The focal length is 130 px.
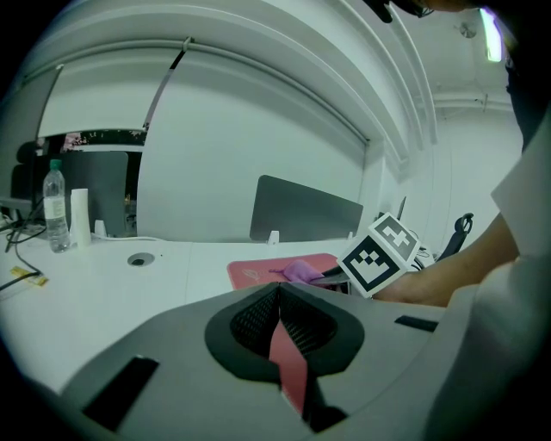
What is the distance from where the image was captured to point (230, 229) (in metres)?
0.678

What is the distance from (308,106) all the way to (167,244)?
112.4cm

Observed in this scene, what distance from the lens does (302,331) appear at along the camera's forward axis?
0.246ft

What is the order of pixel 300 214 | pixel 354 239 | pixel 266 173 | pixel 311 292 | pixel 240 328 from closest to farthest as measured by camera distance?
pixel 240 328
pixel 311 292
pixel 300 214
pixel 266 173
pixel 354 239

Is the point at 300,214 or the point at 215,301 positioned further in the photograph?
the point at 300,214

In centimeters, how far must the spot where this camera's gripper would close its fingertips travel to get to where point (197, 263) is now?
26.1

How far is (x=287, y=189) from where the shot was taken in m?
0.476

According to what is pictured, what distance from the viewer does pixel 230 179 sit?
624mm

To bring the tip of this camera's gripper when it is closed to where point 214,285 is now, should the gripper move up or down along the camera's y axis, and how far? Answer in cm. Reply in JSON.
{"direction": "down", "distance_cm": 7.4}

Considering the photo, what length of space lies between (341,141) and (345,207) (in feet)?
2.230

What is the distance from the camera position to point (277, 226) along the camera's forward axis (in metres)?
0.495

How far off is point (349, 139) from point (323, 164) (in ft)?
1.627

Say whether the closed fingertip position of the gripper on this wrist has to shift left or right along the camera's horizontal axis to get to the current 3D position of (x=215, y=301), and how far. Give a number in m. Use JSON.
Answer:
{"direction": "left", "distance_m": 0.049}

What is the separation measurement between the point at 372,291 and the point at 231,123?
80.0cm

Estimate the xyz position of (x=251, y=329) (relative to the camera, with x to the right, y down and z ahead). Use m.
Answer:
(-0.016, 0.073, 0.070)

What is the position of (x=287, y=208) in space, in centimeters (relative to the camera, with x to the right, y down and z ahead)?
(4.4, -4.1, 49.7)

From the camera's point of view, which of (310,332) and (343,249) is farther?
(343,249)

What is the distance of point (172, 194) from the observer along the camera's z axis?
504mm

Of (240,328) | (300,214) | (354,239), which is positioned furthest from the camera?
(354,239)

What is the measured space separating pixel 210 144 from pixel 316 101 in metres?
0.837

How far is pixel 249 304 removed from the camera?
0.241ft

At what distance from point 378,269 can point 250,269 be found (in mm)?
265

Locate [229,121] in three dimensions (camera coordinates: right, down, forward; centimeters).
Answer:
(-24.0, -49.8, 55.0)

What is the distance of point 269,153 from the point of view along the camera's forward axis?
0.696 m

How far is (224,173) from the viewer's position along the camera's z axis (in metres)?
0.603

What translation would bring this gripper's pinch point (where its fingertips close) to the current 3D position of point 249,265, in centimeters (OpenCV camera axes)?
(-7.8, 6.5, 20.8)

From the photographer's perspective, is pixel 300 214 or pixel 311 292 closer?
pixel 311 292
